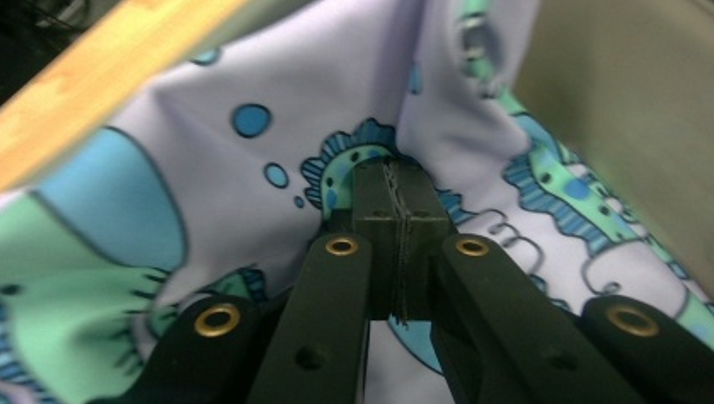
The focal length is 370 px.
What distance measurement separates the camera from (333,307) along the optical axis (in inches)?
2.38

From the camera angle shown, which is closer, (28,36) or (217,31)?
(217,31)

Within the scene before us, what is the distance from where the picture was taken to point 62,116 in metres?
0.220

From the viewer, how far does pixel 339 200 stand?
0.102 meters

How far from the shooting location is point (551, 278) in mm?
89

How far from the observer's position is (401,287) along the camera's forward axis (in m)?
0.085

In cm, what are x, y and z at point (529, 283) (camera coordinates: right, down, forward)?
(3.1, 1.5, 6.5)

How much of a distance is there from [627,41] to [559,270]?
0.052 metres

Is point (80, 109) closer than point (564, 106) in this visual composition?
No

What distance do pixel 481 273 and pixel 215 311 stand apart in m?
0.048

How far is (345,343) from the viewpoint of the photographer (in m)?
0.054

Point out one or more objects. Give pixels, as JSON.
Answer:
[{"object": "cloth", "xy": [253, 195]}]

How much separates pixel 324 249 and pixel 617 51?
76 mm

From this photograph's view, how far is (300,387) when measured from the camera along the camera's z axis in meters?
0.047

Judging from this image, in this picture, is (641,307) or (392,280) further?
(392,280)

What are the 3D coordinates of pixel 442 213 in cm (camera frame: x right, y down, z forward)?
(1.9, 0.3, 8.1)

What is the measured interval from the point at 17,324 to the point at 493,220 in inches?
4.51

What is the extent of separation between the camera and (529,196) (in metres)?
0.100
